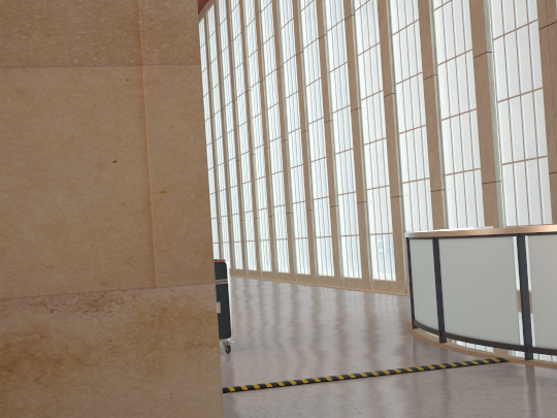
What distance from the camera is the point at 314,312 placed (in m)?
21.7

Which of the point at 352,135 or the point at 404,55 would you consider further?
the point at 352,135

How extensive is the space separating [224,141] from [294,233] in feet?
48.6

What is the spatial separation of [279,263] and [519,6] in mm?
25362

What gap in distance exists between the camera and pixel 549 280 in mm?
11509

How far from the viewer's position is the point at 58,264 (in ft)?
27.0

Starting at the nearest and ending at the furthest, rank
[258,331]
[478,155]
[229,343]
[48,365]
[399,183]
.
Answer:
[48,365] → [229,343] → [258,331] → [478,155] → [399,183]

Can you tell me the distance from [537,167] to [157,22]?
16.1m

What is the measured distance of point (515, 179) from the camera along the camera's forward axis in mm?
23872

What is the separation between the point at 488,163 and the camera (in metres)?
24.9

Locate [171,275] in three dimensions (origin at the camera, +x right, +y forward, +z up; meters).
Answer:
(-0.99, 8.47, -0.61)

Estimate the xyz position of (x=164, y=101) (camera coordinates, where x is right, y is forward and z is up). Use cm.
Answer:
(-106, 852, 100)

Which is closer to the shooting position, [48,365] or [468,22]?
[48,365]

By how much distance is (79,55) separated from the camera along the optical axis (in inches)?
330

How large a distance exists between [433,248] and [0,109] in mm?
7969

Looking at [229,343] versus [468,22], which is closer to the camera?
[229,343]

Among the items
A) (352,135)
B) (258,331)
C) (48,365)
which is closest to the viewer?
(48,365)

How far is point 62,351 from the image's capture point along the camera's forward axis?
8.18 metres

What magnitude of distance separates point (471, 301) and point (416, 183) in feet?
55.8

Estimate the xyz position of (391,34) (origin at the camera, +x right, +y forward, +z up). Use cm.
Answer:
(383, 3109, 591)

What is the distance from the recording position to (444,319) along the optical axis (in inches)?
560

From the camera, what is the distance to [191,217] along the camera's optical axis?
855cm

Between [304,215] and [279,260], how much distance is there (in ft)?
17.9
